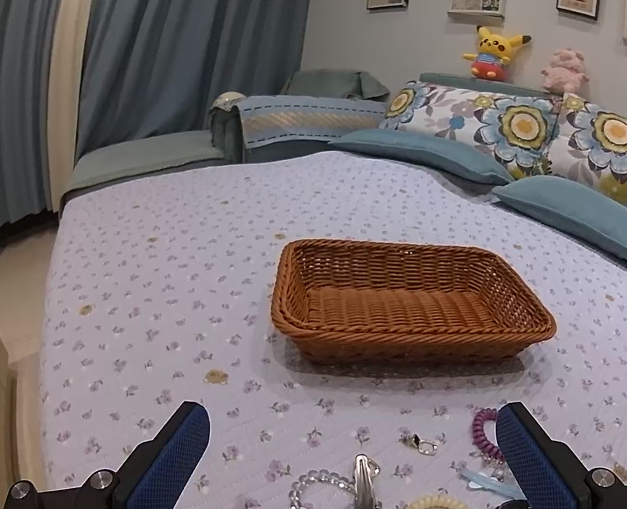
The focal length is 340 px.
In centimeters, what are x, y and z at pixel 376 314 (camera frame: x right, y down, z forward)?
(7.0, 6.6, 37.2)

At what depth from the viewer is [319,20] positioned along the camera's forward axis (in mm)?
2070

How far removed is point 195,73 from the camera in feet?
6.535

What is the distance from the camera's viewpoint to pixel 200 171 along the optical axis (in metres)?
1.009

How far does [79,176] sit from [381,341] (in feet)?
4.631

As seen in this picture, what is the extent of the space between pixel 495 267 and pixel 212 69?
7.527 ft

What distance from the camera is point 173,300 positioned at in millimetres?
397

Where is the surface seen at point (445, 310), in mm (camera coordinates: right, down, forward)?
(156, 65, 383)

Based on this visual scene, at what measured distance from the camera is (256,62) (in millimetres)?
2181

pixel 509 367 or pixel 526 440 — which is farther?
pixel 509 367

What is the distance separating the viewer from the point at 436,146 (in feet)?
3.102

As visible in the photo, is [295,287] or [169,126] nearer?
[295,287]

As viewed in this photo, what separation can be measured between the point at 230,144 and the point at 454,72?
1.077 metres

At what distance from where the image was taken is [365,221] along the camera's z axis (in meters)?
0.669

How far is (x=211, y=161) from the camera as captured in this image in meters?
1.345

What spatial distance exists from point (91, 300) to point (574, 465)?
49.3 cm

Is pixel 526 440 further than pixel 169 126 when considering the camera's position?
No

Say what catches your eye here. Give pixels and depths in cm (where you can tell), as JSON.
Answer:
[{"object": "clear bead bracelet", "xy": [306, 503]}, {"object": "empty brown wicker basket", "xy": [412, 258], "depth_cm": 43.7}, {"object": "silver clip", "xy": [362, 487], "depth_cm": 20.0}]
